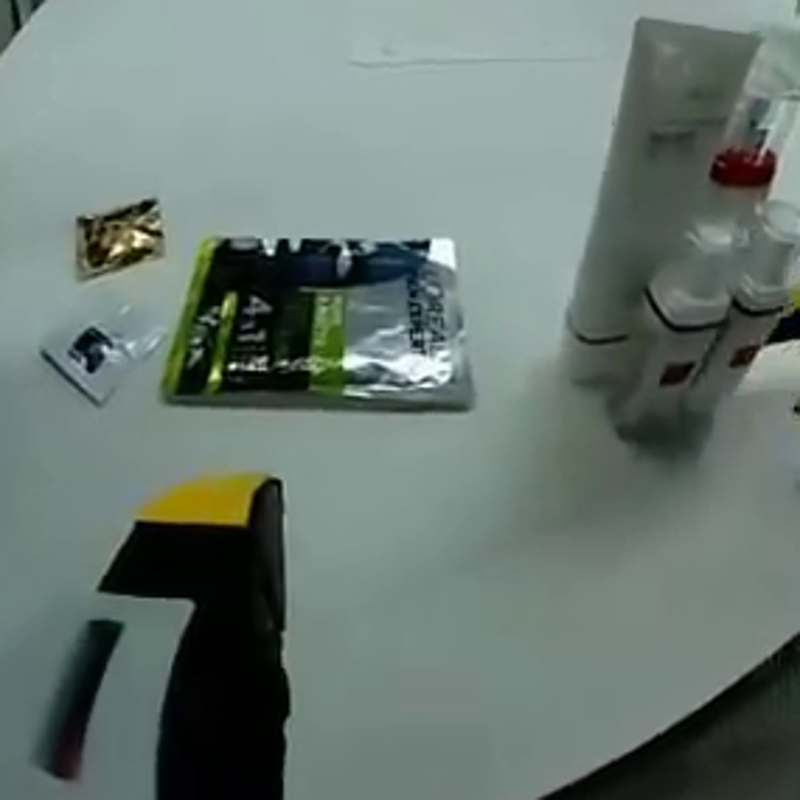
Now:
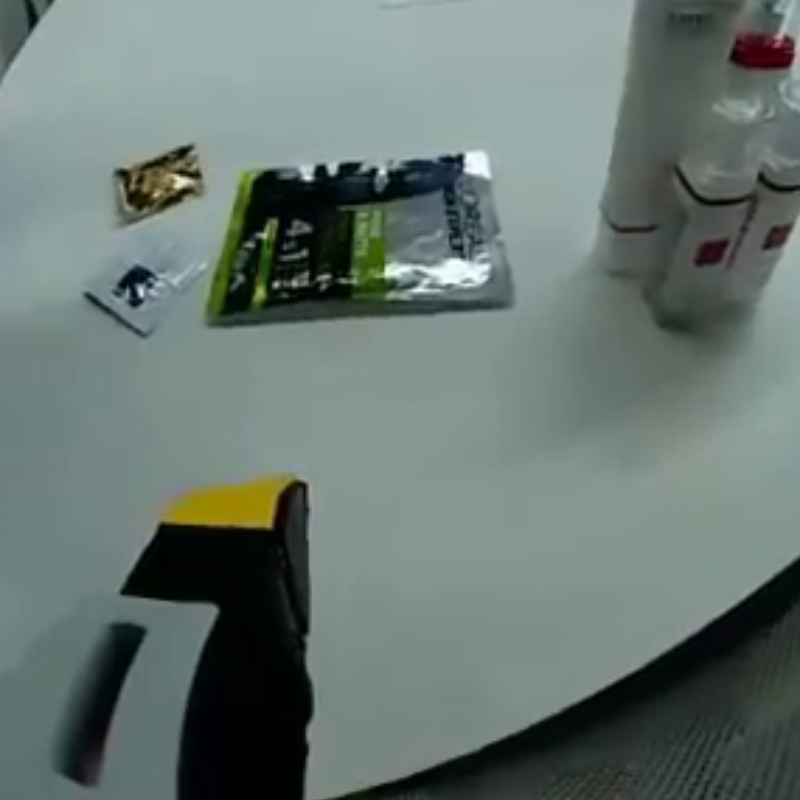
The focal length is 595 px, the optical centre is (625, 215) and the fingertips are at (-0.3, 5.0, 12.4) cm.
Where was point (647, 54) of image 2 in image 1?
[626, 168]
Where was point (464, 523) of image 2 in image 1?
[420, 629]
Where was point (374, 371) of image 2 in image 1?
[330, 469]
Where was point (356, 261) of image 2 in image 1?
[314, 350]
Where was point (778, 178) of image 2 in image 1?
[751, 302]
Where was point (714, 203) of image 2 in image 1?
[682, 329]
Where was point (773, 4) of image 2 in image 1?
[758, 120]
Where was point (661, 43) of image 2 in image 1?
[641, 161]
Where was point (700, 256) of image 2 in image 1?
[665, 376]
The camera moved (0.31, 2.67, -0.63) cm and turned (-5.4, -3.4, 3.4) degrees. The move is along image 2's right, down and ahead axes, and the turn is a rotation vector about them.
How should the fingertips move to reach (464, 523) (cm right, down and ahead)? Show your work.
In image 1: (420, 629)
Lens distortion: too large to triangulate
Depth ≈ 19.9 cm
Right of the camera ≈ -6.1 cm
Down from the camera ≈ 11.7 cm
From the fingertips = (right, down, depth) - fingertips = (-6.1, 11.7, 19.9) - (-0.3, 5.0, 12.4) = (-5.8, 6.7, 7.5) cm
Is that point where the fingertips would close? no
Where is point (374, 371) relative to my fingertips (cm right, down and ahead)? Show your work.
In image 1: (330, 469)
Lens distortion: too large to triangulate
Depth ≈ 24.2 cm
Right of the camera ≈ -11.2 cm
Down from the camera ≈ 7.0 cm
From the fingertips = (right, down, depth) - fingertips = (-11.2, 7.0, 24.2) - (-0.3, 5.0, 12.4) = (-10.9, 2.0, 11.8) cm
Is that point where the fingertips would close? no
